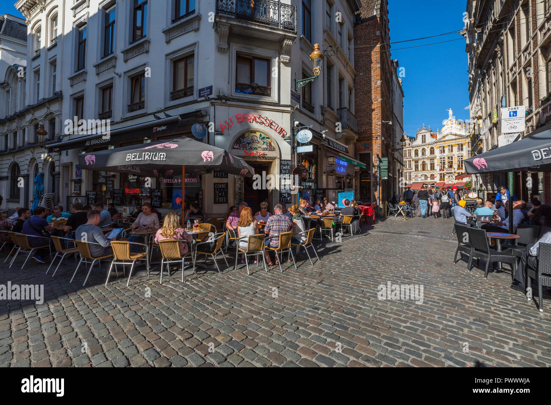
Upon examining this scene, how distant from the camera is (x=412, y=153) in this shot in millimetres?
69062

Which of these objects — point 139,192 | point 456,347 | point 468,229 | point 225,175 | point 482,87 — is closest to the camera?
point 456,347

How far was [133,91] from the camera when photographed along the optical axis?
13062 mm

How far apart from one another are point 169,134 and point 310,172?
6736 millimetres

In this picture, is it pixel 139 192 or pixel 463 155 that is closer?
pixel 139 192

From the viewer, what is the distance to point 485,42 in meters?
19.7

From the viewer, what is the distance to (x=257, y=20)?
10078 millimetres

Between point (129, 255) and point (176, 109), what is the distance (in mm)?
7947

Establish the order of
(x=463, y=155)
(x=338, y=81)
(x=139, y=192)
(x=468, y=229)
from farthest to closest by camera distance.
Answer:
(x=463, y=155), (x=338, y=81), (x=139, y=192), (x=468, y=229)

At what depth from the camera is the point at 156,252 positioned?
24.0ft

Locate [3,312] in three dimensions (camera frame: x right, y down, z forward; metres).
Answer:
(-3.78, 1.52, 3.71)

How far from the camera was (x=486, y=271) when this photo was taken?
5.21 metres

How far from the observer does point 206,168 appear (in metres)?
8.83

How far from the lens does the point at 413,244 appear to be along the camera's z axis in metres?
8.78

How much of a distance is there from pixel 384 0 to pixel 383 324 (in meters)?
29.9

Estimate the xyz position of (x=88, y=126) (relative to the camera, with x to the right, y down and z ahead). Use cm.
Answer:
(-1041, -427, 1491)

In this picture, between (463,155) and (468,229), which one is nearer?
(468,229)

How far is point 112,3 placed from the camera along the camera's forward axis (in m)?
14.0

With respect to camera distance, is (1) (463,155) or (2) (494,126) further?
(1) (463,155)

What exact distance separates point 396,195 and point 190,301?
101 feet

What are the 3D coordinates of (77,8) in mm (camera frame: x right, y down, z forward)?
(-11763, -11536, 15906)

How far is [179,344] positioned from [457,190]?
30.8m

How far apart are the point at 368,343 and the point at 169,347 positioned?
7.04ft
